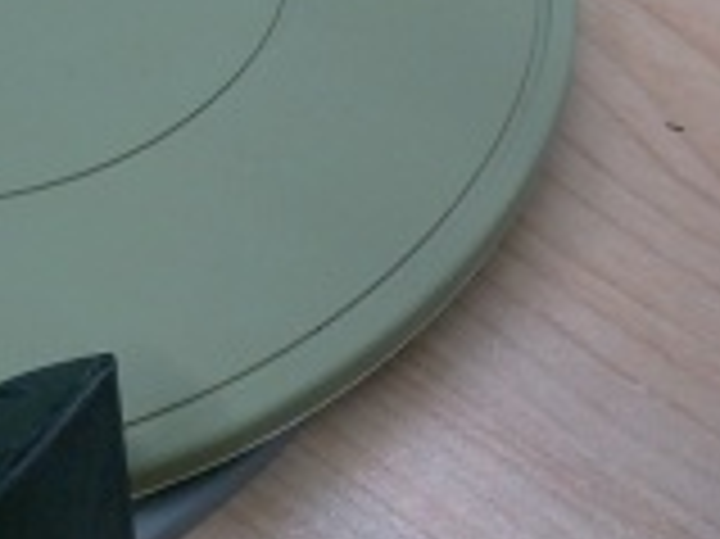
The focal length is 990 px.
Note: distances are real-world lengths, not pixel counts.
- Calculate the distance from point (509, 70) to point (292, 437).
- 5.1 centimetres
- Say whether point (704, 482) is located less than 5.7 centimetres from the camera that shot this.
- no
- Would you say point (124, 79) or point (174, 446) is farther from the camera?
- point (124, 79)
- What's the distance to point (328, 38) from the camera position?
- 12.4 centimetres
- I need to know if point (292, 437) is closer than 20 centimetres to the camera.
- yes
- I'd like the distance from the camera to point (509, 70).
- 11.9 centimetres
